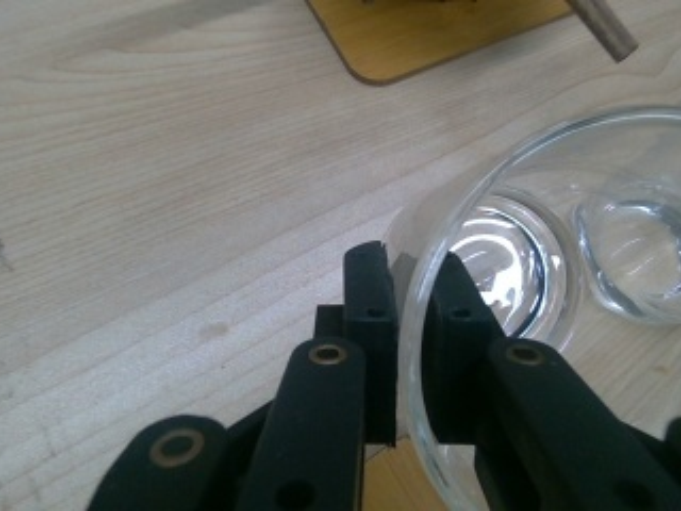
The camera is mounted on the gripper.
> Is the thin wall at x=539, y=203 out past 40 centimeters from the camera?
Nope.
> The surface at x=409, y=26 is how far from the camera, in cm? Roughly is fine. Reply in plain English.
20 centimeters.
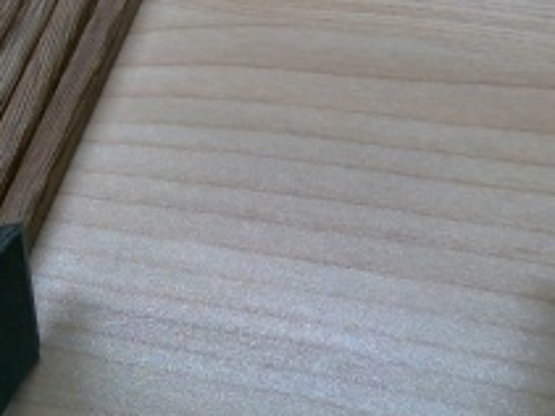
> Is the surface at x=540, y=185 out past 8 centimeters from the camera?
Yep.
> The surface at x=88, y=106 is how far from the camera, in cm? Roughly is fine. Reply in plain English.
12 centimeters.
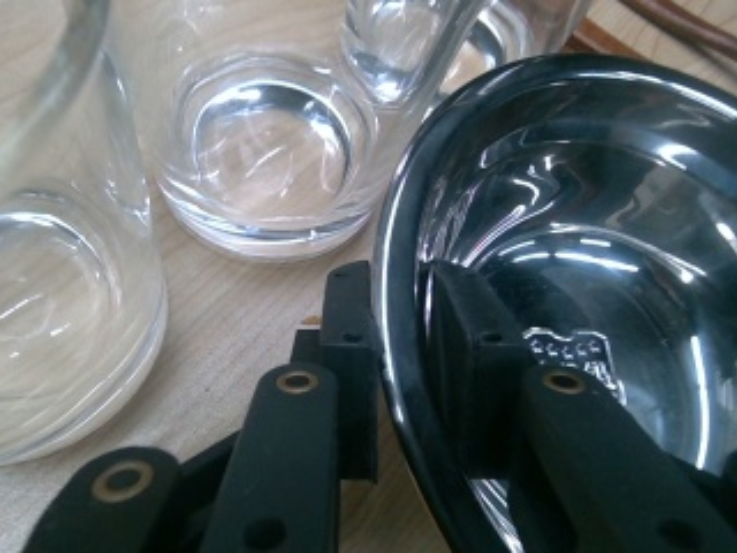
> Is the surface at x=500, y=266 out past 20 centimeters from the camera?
Nope.
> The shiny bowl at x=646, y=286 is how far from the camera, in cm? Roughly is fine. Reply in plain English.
12 centimeters.
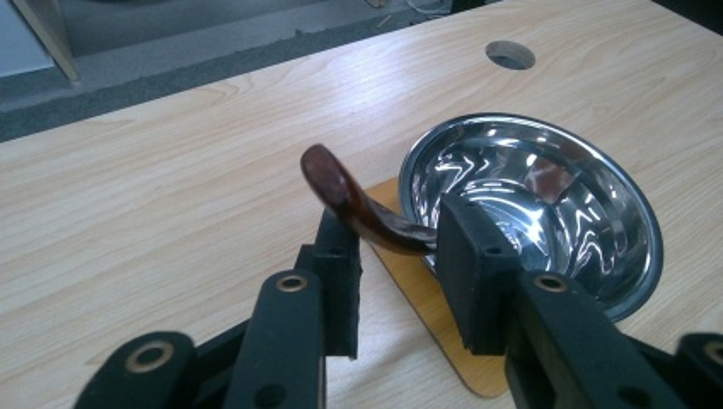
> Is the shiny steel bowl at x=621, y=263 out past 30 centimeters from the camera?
Nope.
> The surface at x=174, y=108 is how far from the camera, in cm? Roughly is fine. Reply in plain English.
29 centimeters.
